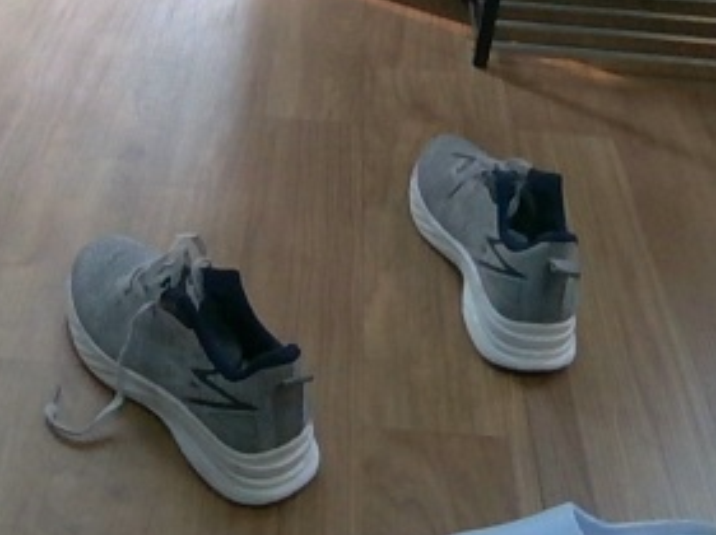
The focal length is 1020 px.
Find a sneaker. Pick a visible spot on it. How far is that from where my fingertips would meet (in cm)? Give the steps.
Where the fingertips would meet: pixel (315, 369), depth ≈ 10.2 cm
Sneaker: pixel (495, 215), depth ≈ 81.2 cm
Ahead = object depth − fingertip depth = 81.2 − 10.2 = 71.0 cm
Right of the fingertips ≈ 20.6 cm
Down from the fingertips ≈ 2.7 cm
Total distance = √(ahead² + right² + down²) = √(71.0² + 20.6² + 2.7²) = 74.0 cm
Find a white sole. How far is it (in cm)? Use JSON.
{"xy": [518, 345], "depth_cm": 77.2}
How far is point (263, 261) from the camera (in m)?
0.892
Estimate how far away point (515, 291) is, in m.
0.772
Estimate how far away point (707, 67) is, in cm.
118.8
